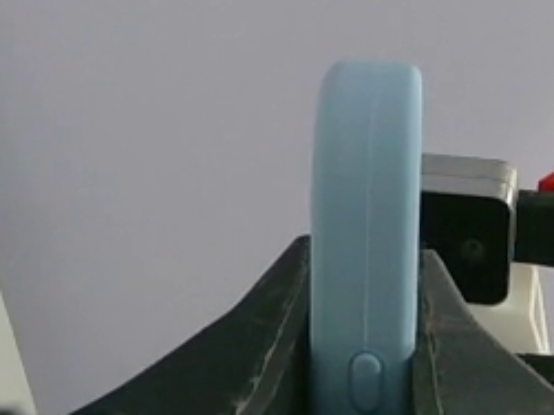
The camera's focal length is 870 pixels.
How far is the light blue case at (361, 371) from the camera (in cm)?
9.9
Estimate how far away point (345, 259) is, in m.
0.097
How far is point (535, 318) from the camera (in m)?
0.276
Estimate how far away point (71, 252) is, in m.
0.803
